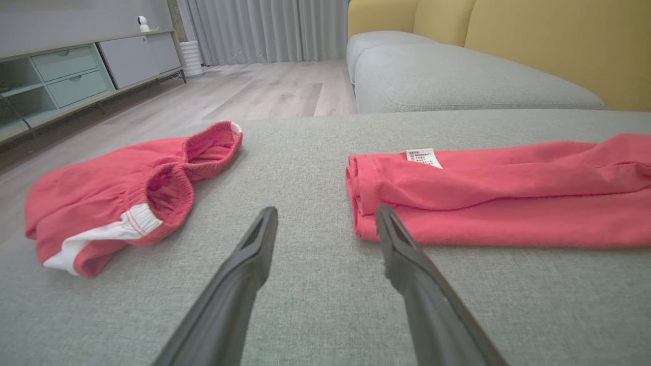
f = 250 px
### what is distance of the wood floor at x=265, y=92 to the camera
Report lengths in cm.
Roughly 204.5 cm from the viewpoint.

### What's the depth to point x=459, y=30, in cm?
That's 140.4 cm.

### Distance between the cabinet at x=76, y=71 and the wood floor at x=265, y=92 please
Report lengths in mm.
My estimate is 1201 mm.

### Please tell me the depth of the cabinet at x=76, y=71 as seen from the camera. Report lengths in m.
Close to 1.447 m.

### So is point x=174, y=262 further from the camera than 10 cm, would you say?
Yes.

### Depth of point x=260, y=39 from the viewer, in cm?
I'd estimate 323.7 cm.

